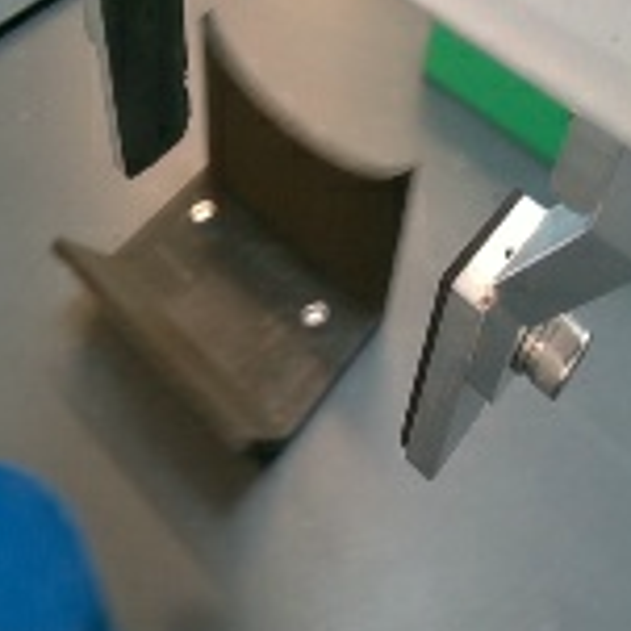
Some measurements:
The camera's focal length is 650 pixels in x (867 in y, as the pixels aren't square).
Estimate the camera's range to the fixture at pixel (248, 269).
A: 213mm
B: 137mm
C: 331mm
C: 331mm
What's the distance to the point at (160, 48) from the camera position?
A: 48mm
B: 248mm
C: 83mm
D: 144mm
D: 144mm
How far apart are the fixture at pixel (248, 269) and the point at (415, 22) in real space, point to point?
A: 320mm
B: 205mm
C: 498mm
B: 205mm
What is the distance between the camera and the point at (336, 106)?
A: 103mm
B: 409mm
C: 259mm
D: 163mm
B: 409mm
